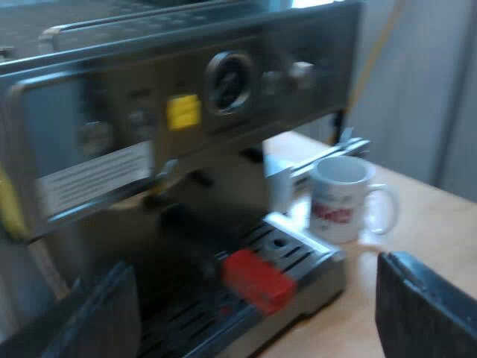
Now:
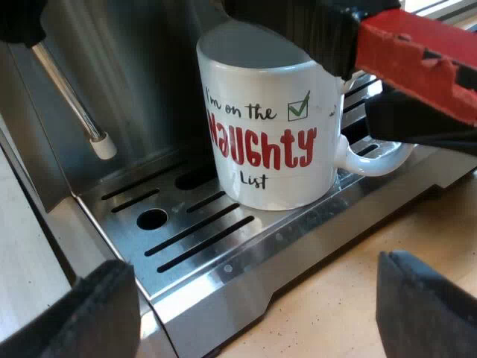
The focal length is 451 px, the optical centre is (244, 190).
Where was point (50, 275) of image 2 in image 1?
out of view
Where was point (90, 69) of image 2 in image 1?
[68, 249]
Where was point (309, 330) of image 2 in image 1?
out of view
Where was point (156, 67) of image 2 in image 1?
[113, 241]
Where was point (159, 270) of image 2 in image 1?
out of view
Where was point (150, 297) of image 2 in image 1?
out of view
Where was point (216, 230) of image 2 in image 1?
out of view
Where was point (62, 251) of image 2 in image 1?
out of view
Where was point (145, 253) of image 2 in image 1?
out of view
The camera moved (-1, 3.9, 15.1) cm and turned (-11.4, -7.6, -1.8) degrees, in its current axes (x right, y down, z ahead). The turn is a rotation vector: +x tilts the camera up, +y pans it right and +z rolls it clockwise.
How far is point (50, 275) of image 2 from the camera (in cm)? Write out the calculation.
In image 1: out of view, so can't triangulate
Depth by eye: about 26.6 cm
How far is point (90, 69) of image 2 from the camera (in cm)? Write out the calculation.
In image 1: (68, 249)
Lens distortion: small
Without the rotation = (68, 249) rotated by (11.4, 7.6, 1.8) degrees = (134, 154)
Disparity in y = 154 - 69 = 85 px
Pixels from centre = 154 - 190 = -36 px
Depth = (focal length * move down - pixels from centre * move ahead) / disparity = (451 * 3.9 - (-36) * 15.1) / 85 = (1758.9 - (-543.6)) / 85 = 2302.5 / 85 = 27.1 cm
